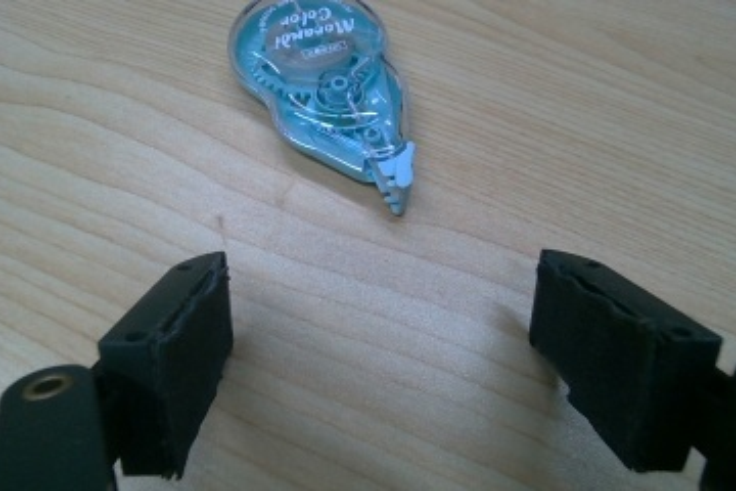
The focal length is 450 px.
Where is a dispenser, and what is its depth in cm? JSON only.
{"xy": [326, 86], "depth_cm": 13.2}
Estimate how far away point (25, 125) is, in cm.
14.0
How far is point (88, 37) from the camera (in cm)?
16.2
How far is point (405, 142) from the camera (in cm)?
11.9
